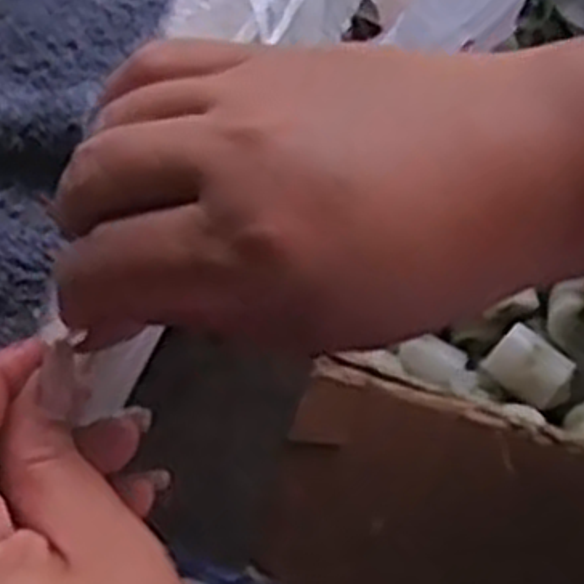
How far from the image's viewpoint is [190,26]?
0.352 metres

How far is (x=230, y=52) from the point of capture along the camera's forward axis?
274mm

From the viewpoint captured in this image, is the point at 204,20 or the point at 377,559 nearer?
the point at 204,20

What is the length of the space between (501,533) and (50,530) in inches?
16.70

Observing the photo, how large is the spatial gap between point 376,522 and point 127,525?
1.274 ft

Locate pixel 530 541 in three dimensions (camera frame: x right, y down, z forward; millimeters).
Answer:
(126, 131, 647)

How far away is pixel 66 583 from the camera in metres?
0.245

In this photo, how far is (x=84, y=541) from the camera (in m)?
0.257

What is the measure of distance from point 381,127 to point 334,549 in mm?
430

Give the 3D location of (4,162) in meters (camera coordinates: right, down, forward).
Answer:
(-0.079, -0.035, 0.325)

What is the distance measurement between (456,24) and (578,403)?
0.268m

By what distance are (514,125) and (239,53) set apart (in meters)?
0.065

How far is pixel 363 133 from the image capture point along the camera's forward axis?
246 mm

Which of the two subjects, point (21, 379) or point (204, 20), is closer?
point (21, 379)

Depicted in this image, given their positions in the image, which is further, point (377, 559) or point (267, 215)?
point (377, 559)

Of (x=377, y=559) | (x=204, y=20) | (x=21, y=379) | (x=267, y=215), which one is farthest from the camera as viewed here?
(x=377, y=559)

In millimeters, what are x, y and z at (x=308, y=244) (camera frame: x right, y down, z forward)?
(3, -10, 241)

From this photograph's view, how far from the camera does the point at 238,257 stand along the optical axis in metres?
0.243

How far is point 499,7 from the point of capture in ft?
1.802

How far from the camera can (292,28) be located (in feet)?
1.211

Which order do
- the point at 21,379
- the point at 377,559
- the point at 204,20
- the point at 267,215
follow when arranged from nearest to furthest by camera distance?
1. the point at 267,215
2. the point at 21,379
3. the point at 204,20
4. the point at 377,559

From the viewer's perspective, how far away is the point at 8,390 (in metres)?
0.274

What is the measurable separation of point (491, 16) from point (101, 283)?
13.29 inches
